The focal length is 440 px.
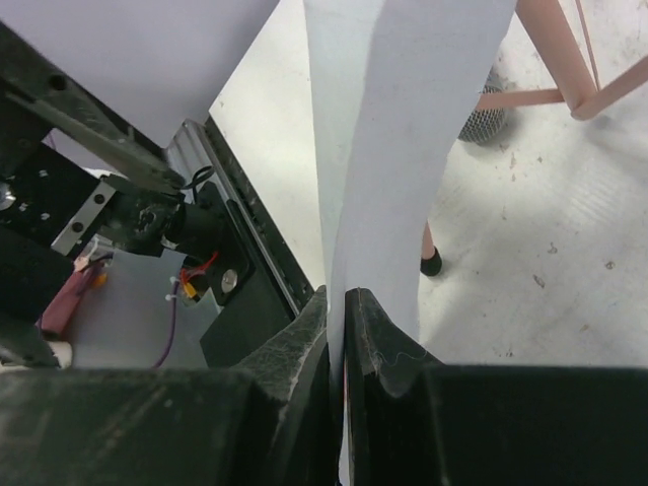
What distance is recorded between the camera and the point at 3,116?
226mm

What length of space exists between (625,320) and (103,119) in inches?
12.09

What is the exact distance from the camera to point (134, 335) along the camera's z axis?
69.0cm

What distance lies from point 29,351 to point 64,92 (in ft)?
0.397

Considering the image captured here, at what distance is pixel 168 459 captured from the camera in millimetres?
30

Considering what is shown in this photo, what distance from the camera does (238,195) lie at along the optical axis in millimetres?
606

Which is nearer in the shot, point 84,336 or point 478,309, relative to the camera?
point 478,309

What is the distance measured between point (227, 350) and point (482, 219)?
0.324m

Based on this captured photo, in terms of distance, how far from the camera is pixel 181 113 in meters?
0.764

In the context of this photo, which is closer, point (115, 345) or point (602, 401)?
point (602, 401)

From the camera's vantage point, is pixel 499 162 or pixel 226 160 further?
pixel 226 160

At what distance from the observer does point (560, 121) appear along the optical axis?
0.315m

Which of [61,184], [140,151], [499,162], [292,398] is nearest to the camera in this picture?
[292,398]

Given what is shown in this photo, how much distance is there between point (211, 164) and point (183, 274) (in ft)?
0.571

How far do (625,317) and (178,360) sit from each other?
0.504m

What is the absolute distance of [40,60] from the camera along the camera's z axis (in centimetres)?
21.9

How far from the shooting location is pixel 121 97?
0.710m

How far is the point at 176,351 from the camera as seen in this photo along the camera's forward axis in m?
0.592

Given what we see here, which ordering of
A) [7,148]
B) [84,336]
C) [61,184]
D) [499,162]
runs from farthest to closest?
[84,336], [499,162], [61,184], [7,148]

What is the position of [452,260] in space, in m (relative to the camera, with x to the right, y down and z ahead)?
(0.103, 0.014, 0.346)

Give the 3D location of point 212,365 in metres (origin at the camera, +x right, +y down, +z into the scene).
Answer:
(-0.129, 0.143, 0.522)

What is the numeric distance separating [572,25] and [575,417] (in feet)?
1.292

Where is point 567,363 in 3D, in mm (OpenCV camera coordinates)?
(154, 76, 268)
